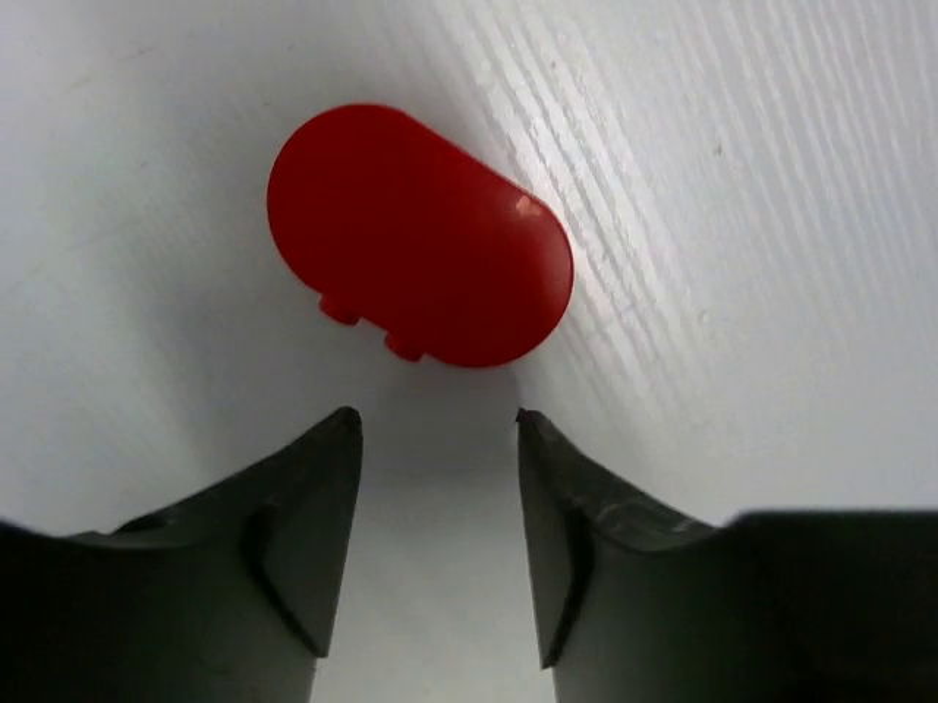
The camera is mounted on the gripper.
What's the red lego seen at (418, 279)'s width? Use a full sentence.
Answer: The width of the red lego seen at (418, 279) is 4.4 cm.
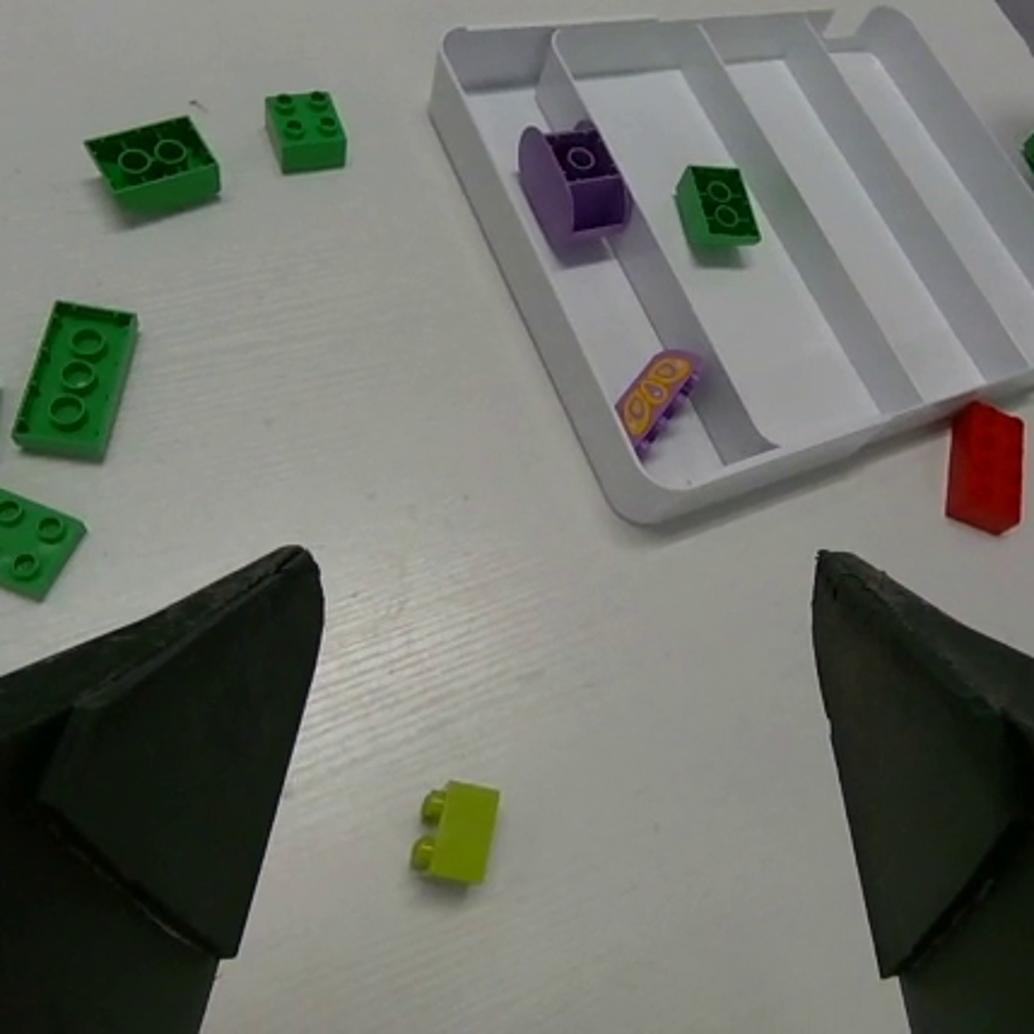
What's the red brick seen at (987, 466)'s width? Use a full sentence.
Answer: The width of the red brick seen at (987, 466) is 3.7 cm.
